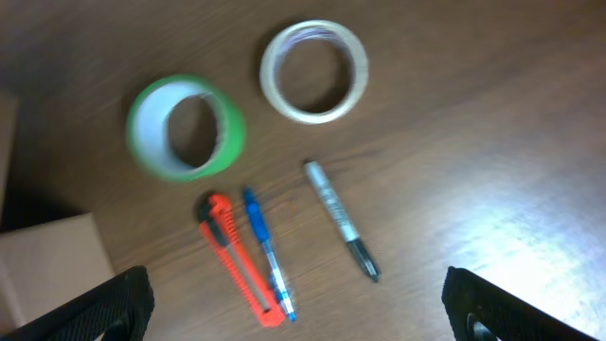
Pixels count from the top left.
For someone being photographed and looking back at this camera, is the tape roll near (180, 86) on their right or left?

Right

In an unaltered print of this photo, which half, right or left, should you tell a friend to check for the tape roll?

Left

